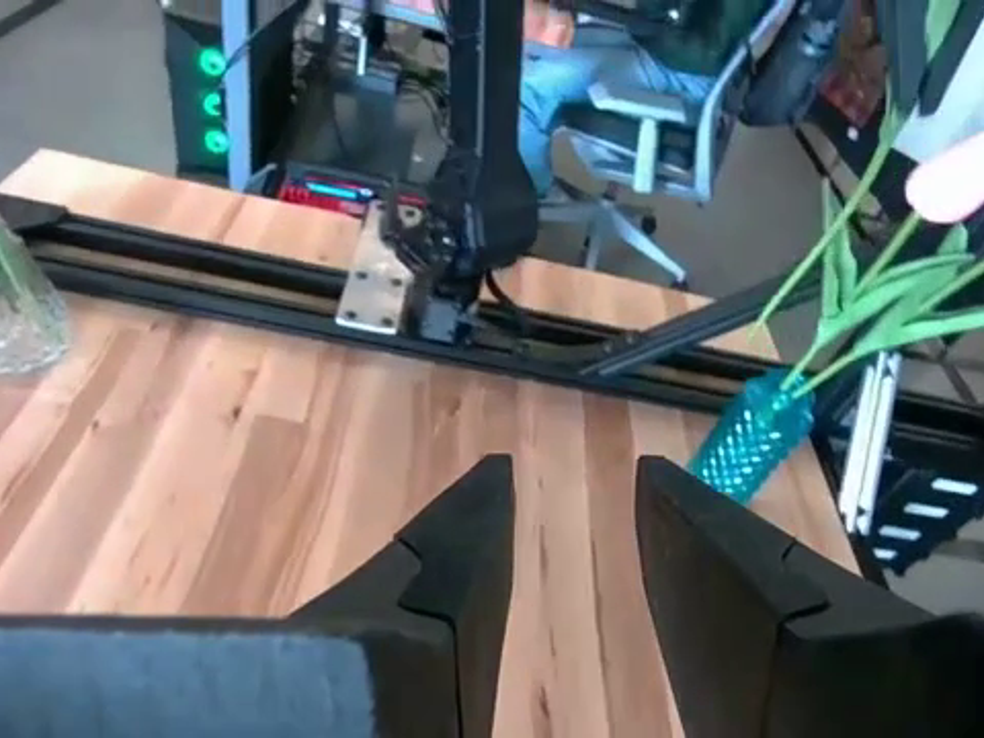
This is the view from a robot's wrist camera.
<question>To put the teal vase dead centre, is aiming the camera a bit more to the right the correct fix?</question>
<answer>yes</answer>
<question>If the gripper moved a little to the left in this view, would it get closer to the teal vase?</question>
<answer>no</answer>
